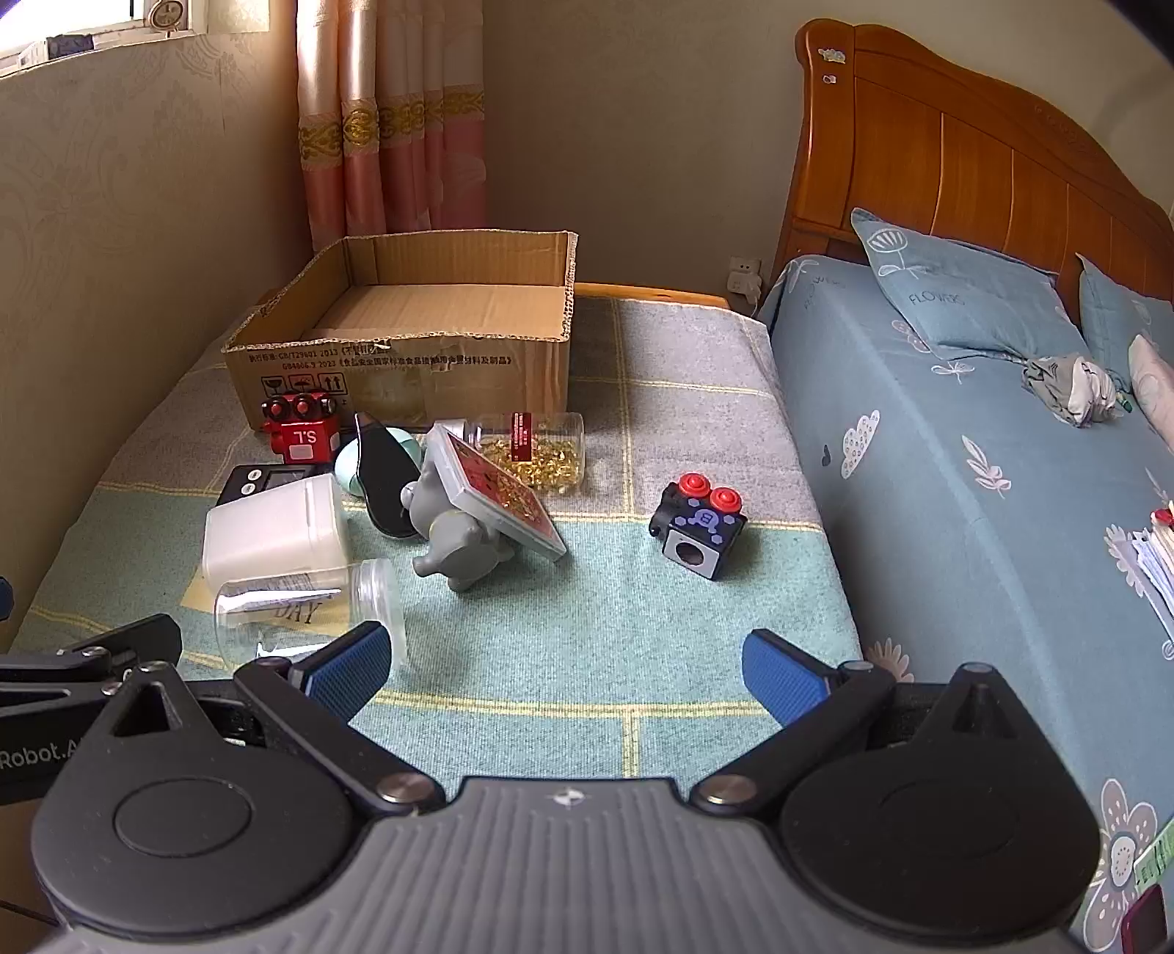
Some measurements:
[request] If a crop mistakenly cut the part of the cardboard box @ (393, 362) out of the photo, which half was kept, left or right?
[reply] right
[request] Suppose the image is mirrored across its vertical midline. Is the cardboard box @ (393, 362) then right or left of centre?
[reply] right
